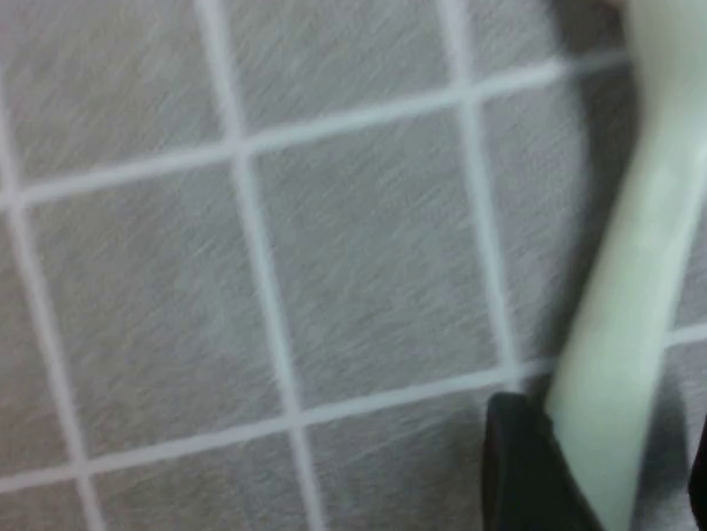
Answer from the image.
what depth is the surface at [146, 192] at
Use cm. It's roughly 11.7 centimeters from the lens.
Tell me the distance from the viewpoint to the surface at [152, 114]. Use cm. It's about 11.5 centimeters away.
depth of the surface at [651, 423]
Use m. It's about 0.122 meters away.
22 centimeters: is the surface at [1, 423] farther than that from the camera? No.
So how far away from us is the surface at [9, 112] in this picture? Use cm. Approximately 11.5 centimeters.
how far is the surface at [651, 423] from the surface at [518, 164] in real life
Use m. 0.050 meters
